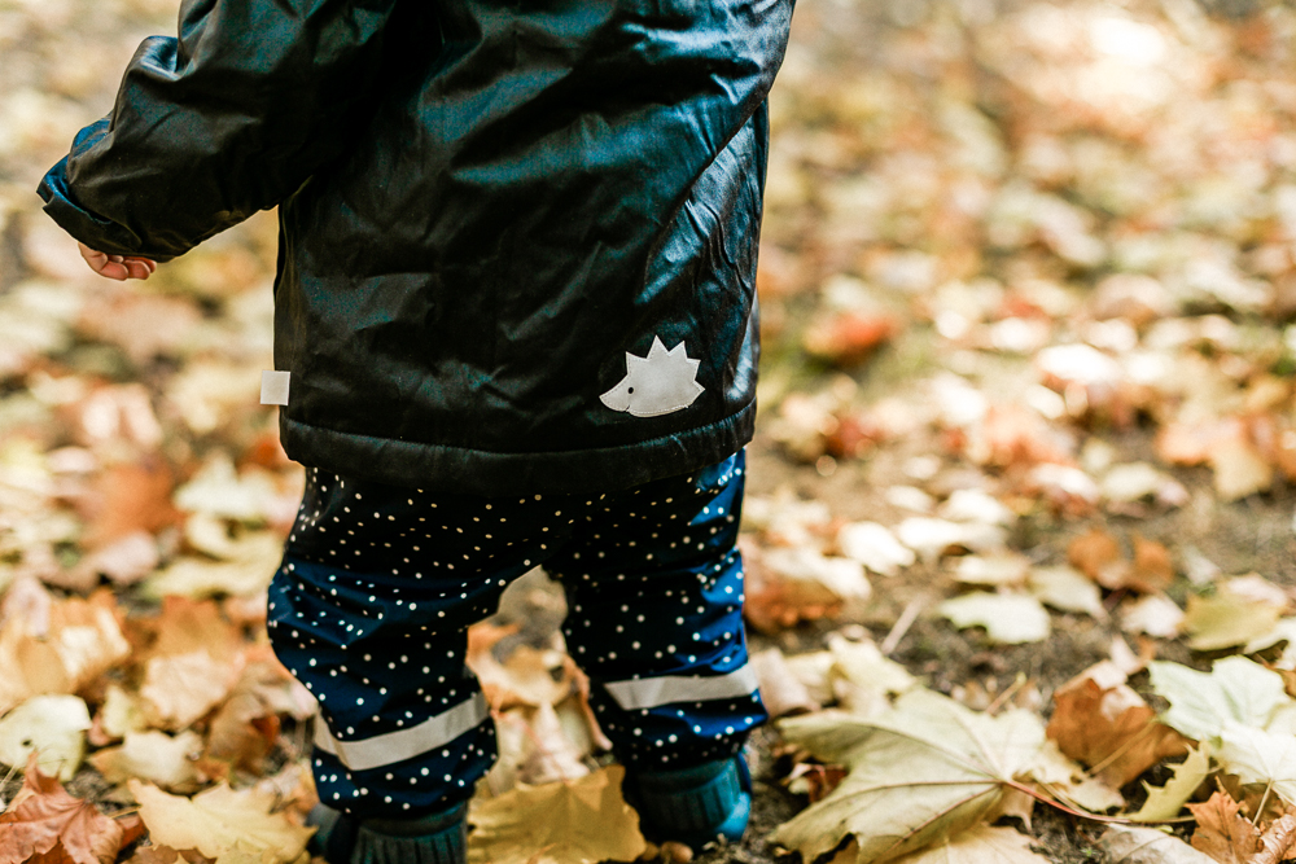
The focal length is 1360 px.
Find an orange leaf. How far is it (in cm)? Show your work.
Location: (1110, 726)
Endpoints: (1059, 688), (1160, 761)
Apparent size = √((1160 - 1059)² + (761 - 688)²) = 125 px
Real size ≈ 8.8 cm
Distance from the camera = focal length · real size / apparent size = 1360 · 8.8 / 125 = 95.7 cm
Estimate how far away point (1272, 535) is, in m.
1.209
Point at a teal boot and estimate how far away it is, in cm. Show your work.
Location: (694, 802)
Endpoints: (633, 805), (751, 798)
Apparent size = √((751 - 633)² + (805 - 798)²) = 118 px
Real size ≈ 8.1 cm
Distance from the camera = focal length · real size / apparent size = 1360 · 8.1 / 118 = 93.4 cm
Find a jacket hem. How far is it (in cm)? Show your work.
Location: (516, 466)
Endpoints: (294, 459), (749, 439)
Apparent size = √((749 - 294)² + (459 - 439)²) = 455 px
Real size ≈ 26.4 cm
Distance from the camera = focal length · real size / apparent size = 1360 · 26.4 / 455 = 78.9 cm
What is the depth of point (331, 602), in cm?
84.9
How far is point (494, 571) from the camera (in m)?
0.854
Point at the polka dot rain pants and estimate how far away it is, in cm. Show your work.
Location: (455, 573)
Endpoints: (276, 647), (739, 604)
Apparent size = √((739 - 276)² + (647 - 604)²) = 465 px
Real size ≈ 29.7 cm
Distance from the camera = focal length · real size / apparent size = 1360 · 29.7 / 465 = 86.9 cm
